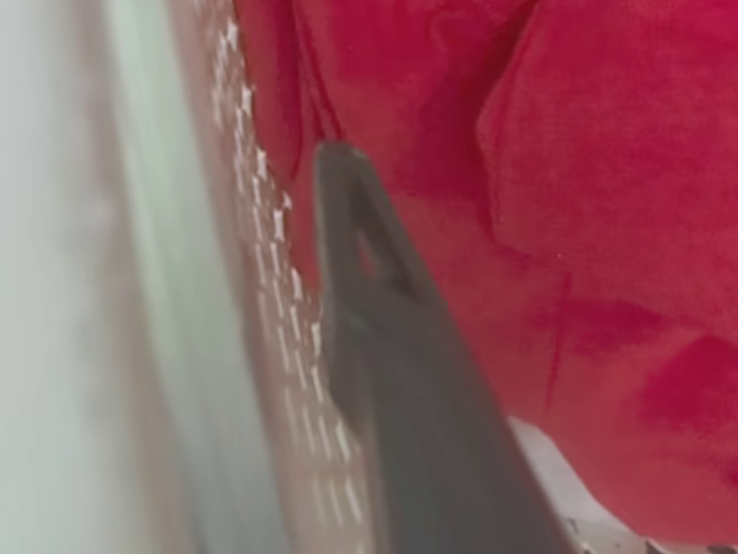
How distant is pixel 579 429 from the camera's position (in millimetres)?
181

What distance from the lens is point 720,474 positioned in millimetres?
187

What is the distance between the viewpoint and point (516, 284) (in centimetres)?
16.8

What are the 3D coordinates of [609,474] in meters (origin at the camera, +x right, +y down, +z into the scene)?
(0.046, 0.037, 0.186)

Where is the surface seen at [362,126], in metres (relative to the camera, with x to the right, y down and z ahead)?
(-0.001, -0.029, 0.169)

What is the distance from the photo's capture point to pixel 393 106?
6.64 inches

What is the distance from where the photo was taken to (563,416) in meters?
0.18

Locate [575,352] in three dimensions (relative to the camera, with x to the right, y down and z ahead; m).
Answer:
(0.038, 0.013, 0.175)

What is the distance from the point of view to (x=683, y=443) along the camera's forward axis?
182mm

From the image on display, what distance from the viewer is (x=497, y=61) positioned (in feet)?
0.55

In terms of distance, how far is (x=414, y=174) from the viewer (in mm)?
170

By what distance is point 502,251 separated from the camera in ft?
0.55
